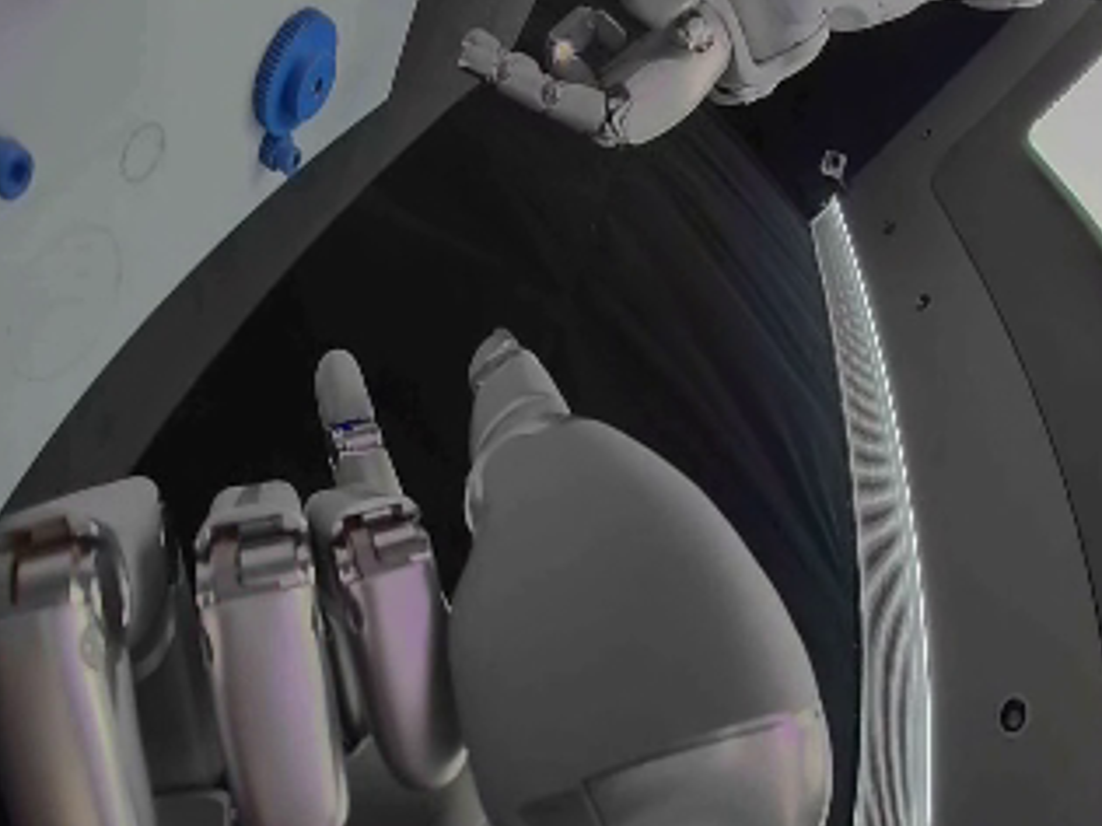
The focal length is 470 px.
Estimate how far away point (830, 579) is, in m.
1.29
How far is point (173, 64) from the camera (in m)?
0.14
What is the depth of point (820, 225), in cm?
258.5
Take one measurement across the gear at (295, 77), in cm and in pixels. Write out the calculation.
Physical size: about 7.5 cm
Edges: (260, 161), (321, 16)
Apparent size = sqrt((321 - 260)^2 + (161 - 16)^2) = 157 px
